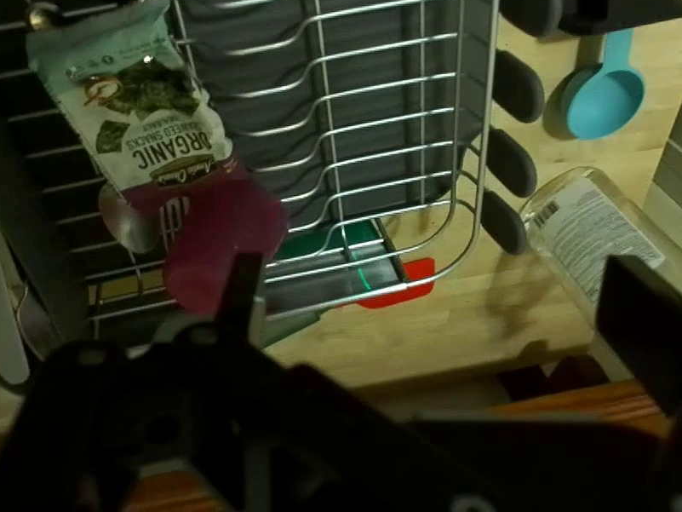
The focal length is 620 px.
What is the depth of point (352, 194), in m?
0.540
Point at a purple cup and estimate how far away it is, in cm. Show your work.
Pixel: (237, 216)
Edge pixels: (166, 288), (268, 192)
Size in pixels = √((268 − 166)² + (288 − 192)²) = 140 px
Physical size ≈ 9.8 cm
Distance = focal length × physical size / size in pixels = 620 × 9.8 / 140 = 43.4 cm
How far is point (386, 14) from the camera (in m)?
0.453
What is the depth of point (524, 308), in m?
0.739
